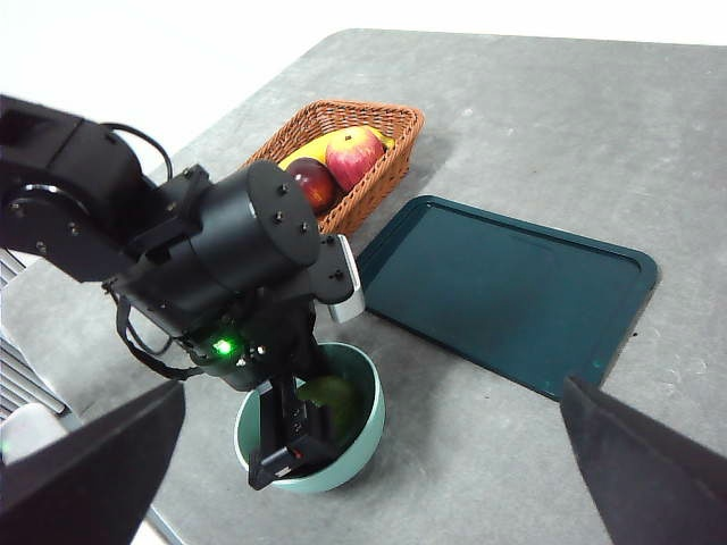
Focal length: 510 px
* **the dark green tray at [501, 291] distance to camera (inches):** 18.8
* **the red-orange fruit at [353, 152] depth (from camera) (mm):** 579
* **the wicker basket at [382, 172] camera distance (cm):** 56.4
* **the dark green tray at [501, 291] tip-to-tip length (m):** 0.270
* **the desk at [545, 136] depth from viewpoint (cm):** 62.5
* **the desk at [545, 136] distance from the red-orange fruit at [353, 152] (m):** 0.238
